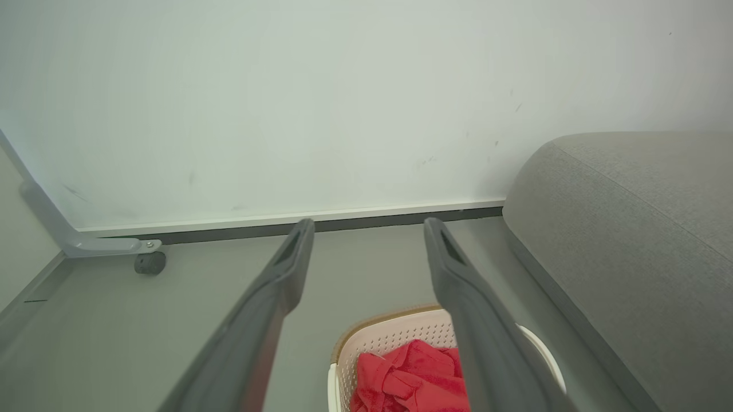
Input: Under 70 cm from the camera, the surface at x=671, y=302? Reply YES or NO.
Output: YES
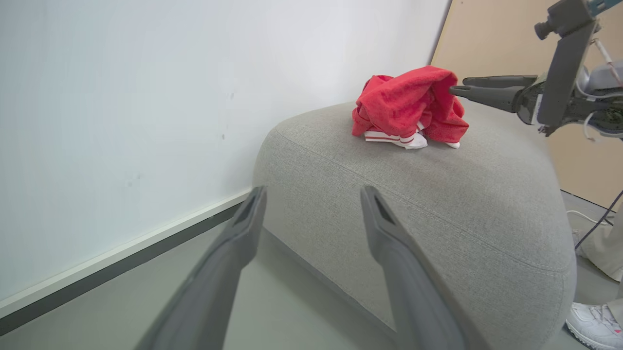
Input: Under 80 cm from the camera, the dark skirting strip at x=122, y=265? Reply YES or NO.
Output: YES
